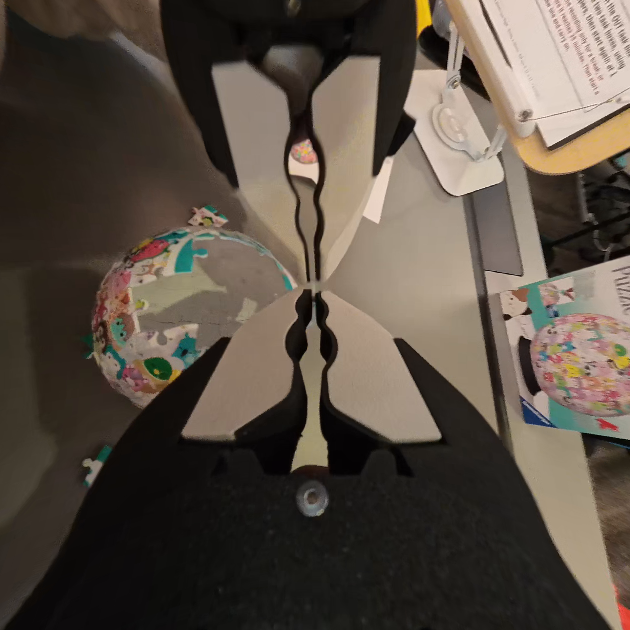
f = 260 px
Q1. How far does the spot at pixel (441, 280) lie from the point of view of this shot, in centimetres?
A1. 37.3 cm

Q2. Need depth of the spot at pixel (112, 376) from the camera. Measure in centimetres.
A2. 13.6 cm

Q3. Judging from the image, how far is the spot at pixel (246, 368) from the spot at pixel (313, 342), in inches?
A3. 8.1 in

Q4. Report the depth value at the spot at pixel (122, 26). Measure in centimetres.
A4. 17.5 cm

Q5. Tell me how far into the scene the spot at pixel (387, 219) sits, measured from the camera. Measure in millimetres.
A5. 360 mm

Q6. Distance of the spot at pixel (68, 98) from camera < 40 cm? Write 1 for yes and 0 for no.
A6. 1

